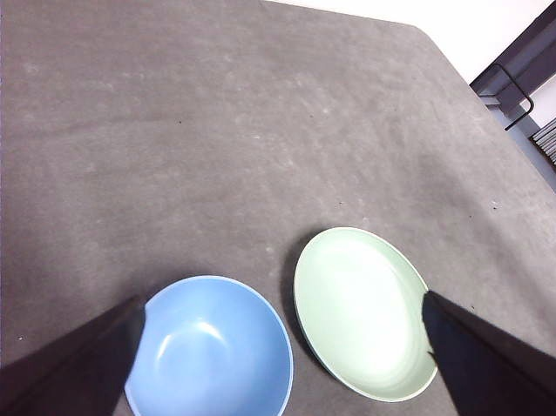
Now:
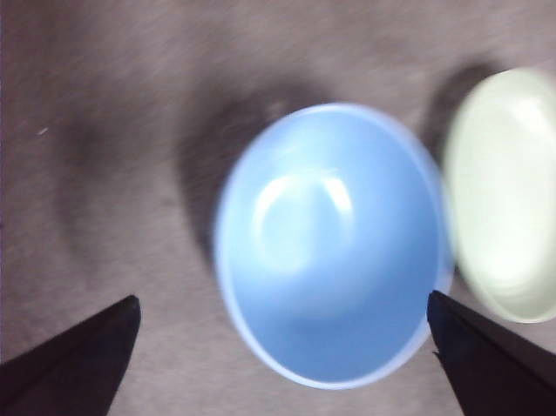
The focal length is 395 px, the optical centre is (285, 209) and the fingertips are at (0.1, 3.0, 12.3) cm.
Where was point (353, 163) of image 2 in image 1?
[222, 311]
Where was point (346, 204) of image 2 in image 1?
[223, 342]
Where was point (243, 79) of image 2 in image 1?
[147, 279]
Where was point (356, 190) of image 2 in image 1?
[228, 331]
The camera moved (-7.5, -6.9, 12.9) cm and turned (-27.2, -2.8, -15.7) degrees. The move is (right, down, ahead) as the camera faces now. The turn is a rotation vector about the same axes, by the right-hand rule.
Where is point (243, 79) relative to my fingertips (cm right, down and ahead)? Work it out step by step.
Match in image 1: (147, 279)
Lens distortion: small
With the camera's turn undone = (147, 279) rotated by (27.2, 2.8, 15.7) degrees = (174, 50)
Disparity in x = 174 - 243 = -69 px
Pixels from centre = 174 - 285 = -111 px
Depth = (focal length * move right - pixels from centre * move ahead) / disparity = (395 * (-7.5) - (-111) * 12.9) / (-69) = (-2962.5 - (-1431.9)) / (-69) = -1530.6 / (-69) = 22.2 cm
Right of the camera = (x - centre x) * depth / focal length = (243 - 285) * 22.2 / 395 = -2.4 cm
Down from the camera = (y - centre y) * depth / focal length = (79 - 209) * 22.2 / 395 = -7.3 cm
From the fingertips = (right, down, depth) - fingertips = (-2.4, -7.3, 22.2) - (0.1, 3.0, 12.3) = (-2.5, -10.3, 9.9) cm
Between the fingers? no
